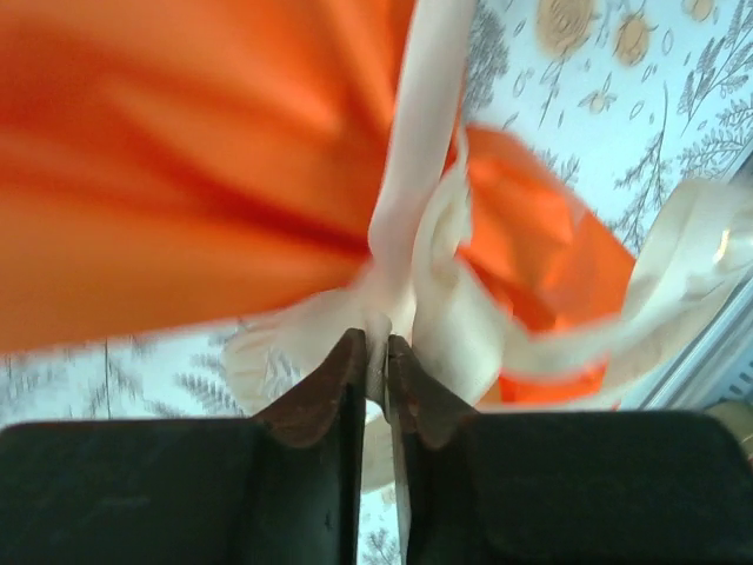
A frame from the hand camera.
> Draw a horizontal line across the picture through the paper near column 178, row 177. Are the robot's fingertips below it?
yes
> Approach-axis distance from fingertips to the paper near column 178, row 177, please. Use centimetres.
3.4
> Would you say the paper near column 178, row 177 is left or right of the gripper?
left
